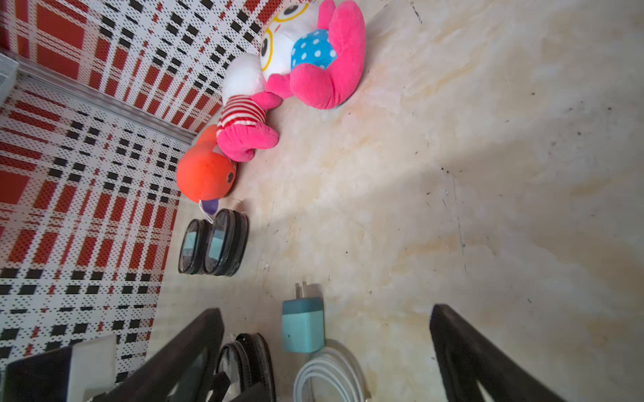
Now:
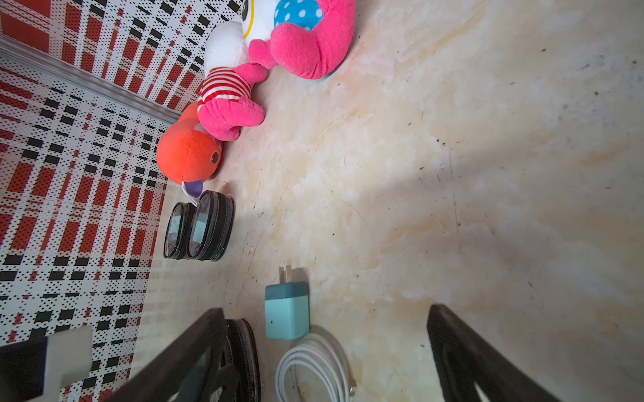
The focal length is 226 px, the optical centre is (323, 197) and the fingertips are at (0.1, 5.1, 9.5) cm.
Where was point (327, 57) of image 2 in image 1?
[339, 90]
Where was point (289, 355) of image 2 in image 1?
[306, 367]
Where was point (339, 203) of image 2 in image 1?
[352, 223]
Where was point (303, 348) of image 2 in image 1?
[320, 361]
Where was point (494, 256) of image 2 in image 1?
[496, 275]
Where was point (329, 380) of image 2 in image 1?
[346, 391]
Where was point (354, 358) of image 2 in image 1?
[369, 371]
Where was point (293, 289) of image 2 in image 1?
[309, 305]
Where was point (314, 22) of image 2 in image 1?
[328, 61]
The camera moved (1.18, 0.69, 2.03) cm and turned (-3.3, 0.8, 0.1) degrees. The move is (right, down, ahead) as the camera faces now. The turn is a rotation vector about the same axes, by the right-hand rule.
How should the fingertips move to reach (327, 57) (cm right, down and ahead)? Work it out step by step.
Match in image 1: (339, 90)
Lens distortion: small
Corrected for the turn = (339, 90) rotated by (3.3, -0.8, -0.1) degrees = (336, 74)
Shift in y = 74 − 57 = 17 px
Pixels from centre = 74 − 197 = -123 px
Depth = (focal length × move down − pixels from centre × move ahead) ÷ shift = (226 × 0.69 − (-123) × 2.03) ÷ 17 = (155.94 − (-249.69)) ÷ 17 = 405.63 ÷ 17 = 23.9 cm
Right of the camera ≈ 0.3 cm
Down from the camera ≈ -13.9 cm
Offset = (right, down, depth) − fingertips = (0.3, -13.9, 23.9) − (0.1, 5.1, 9.5) = (0.2, -19.0, 14.4) cm
Is that point where the fingertips would close? no
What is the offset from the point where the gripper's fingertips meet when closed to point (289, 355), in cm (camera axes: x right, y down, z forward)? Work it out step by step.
Match in image 1: (306, 367)
Lens distortion: small
Corrected for the turn = (306, 367) rotated by (3.3, -0.8, -0.1) degrees = (304, 348)
Shift in x = 304 − 289 = 15 px
Pixels from centre = 304 − 323 = -19 px
Depth = (focal length × move right − pixels from centre × move ahead) ÷ shift = (226 × 1.18 − (-19) × 2.03) ÷ 15 = (266.68 − (-38.57)) ÷ 15 = 305.25 ÷ 15 = 20.4 cm
Right of the camera ≈ -3.2 cm
Down from the camera ≈ 13.3 cm
Offset = (right, down, depth) − fingertips = (-3.2, 13.3, 20.4) − (0.1, 5.1, 9.5) = (-3.3, 8.2, 10.9) cm
Is that point where the fingertips would close? no
